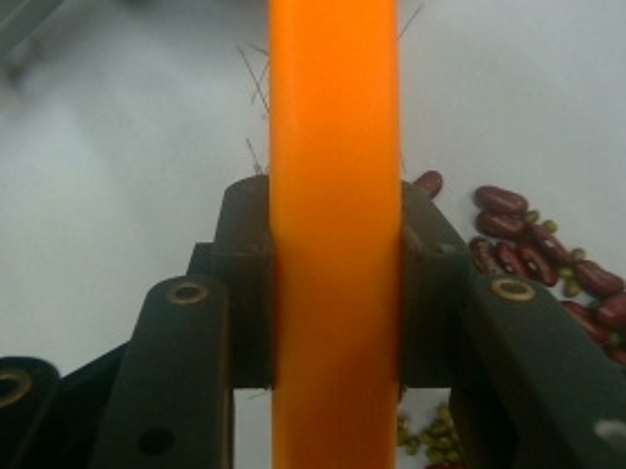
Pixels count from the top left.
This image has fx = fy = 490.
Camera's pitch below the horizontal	74 deg
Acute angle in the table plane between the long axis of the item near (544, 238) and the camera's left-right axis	52 deg
